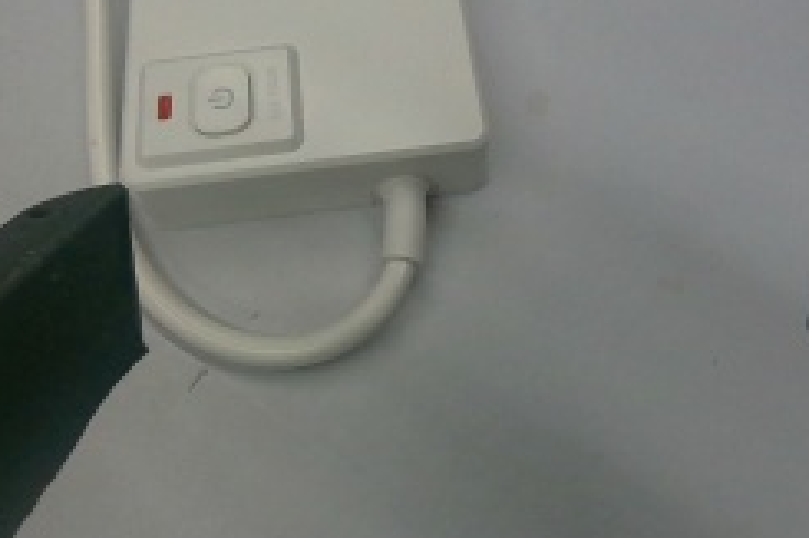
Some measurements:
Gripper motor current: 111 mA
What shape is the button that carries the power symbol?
A rounded rectangle

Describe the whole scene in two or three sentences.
A white device with a power button and a small red indicator lies against a plain grey surface, and a thick white cable curves out of its lower edge. A dark green, angular gripper finger reaches in from the left, overlapping part of the view near the cable. The rest of the surface is mostly empty, with a few small marks.

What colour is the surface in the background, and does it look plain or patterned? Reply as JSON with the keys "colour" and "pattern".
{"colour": "grey", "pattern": "plain"}

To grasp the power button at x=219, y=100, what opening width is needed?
1.4 cm

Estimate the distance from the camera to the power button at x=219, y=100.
16.9 cm

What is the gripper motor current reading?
The gripper motor current is 111 mA.

